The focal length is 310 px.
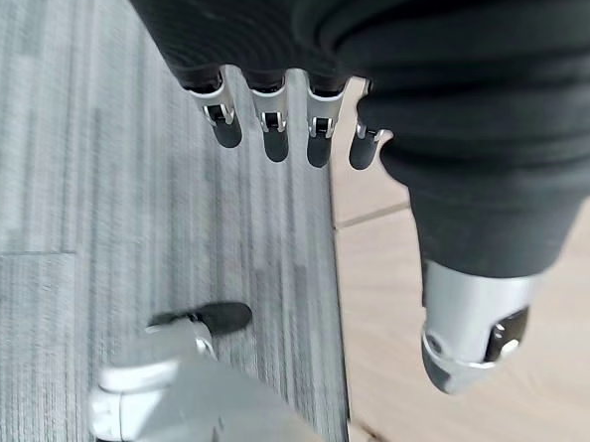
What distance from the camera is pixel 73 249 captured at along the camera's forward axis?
1.746ft

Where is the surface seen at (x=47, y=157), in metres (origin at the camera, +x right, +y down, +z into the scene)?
(-0.430, -0.110, 0.547)

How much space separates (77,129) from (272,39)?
2.117 feet

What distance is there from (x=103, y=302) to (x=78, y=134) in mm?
305

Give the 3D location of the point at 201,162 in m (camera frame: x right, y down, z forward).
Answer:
(-0.192, -0.119, 0.641)

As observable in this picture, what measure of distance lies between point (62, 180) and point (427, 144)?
651 mm

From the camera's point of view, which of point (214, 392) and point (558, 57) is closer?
point (558, 57)

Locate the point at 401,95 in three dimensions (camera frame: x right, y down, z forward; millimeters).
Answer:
(21, -24, 61)

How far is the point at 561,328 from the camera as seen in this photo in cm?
31.0

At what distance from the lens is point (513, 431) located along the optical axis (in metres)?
0.345

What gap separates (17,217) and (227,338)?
411 millimetres

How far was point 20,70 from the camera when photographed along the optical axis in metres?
0.559

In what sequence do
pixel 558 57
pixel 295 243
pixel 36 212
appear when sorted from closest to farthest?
pixel 558 57 < pixel 36 212 < pixel 295 243

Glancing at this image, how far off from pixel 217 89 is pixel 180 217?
50.8 centimetres

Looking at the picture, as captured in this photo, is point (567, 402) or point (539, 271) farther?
point (567, 402)

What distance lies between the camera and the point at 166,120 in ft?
2.071

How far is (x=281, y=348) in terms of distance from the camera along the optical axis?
25.05 inches

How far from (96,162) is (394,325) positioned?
614 mm

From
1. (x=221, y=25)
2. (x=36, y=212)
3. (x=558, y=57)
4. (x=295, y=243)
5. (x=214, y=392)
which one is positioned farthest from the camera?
(x=295, y=243)

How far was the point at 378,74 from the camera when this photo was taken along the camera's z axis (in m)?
0.062

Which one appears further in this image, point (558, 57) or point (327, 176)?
point (327, 176)

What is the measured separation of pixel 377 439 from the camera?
1.913 feet

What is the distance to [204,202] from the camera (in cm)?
62.8
